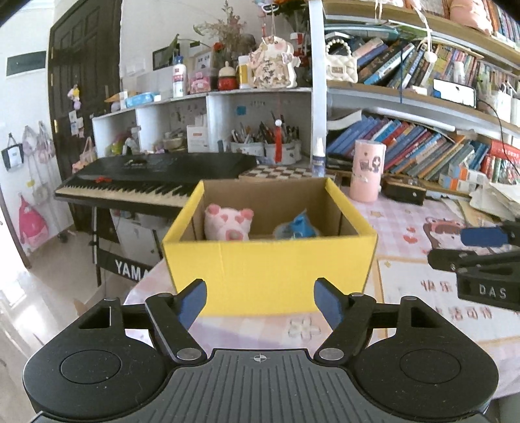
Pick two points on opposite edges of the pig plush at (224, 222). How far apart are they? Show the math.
Physical size ≈ 7.9 cm
Endpoints: (204, 221), (250, 225)
Apparent size = √((250 - 204)² + (225 - 221)²) = 46 px
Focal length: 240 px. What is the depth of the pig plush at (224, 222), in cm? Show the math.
Distance from the camera = focal length · physical size / apparent size = 240 · 7.9 / 46 = 41.2 cm
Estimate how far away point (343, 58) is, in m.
0.565
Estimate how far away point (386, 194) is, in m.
0.636
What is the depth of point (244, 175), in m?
0.680
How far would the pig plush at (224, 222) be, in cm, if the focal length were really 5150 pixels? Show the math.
Distance from the camera = focal length · physical size / apparent size = 5150 · 7.9 / 46 = 884.5 cm
